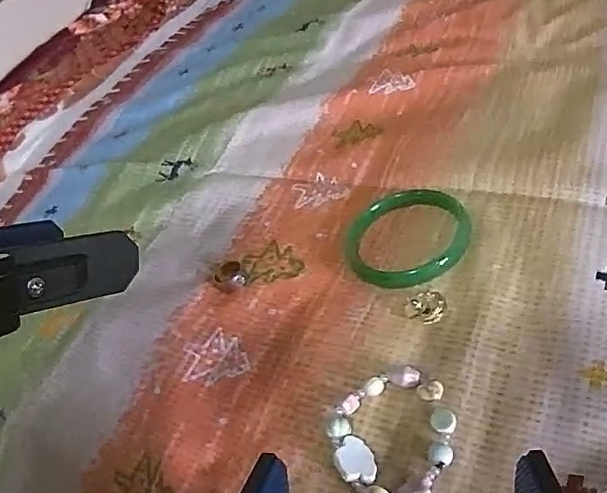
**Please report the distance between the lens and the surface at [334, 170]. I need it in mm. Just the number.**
377

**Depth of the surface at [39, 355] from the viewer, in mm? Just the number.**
335

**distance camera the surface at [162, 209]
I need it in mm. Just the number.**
409

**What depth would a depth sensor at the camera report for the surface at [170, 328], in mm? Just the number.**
313

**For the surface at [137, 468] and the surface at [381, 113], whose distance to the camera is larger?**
surface at [381, 113]

